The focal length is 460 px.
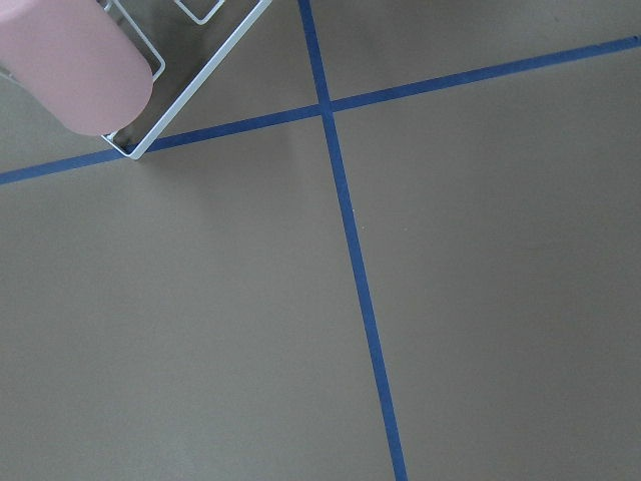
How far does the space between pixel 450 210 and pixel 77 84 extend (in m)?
0.29

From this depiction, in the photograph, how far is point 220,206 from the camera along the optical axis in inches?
15.81

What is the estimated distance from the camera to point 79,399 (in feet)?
1.33

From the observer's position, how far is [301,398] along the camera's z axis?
1.301 feet

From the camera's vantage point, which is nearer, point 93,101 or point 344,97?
point 93,101

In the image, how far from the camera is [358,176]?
39.7cm

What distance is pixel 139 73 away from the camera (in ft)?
1.07

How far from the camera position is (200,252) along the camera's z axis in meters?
0.40

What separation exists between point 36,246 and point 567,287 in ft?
1.50

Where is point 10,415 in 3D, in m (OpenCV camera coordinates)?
(-0.273, 0.152, 0.407)

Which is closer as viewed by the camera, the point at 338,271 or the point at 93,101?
the point at 93,101

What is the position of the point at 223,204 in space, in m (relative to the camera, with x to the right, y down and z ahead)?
(-0.084, -0.032, 0.402)

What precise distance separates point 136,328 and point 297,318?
5.54 inches

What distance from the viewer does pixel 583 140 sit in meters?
0.39

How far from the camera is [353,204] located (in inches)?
15.62

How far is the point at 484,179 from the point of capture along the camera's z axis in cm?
39.2

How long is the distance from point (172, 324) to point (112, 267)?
0.07m

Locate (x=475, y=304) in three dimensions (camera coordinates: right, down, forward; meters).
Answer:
(0.130, 0.052, 0.391)

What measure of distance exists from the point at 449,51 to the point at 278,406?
33.5cm

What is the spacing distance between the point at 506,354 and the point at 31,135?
453mm
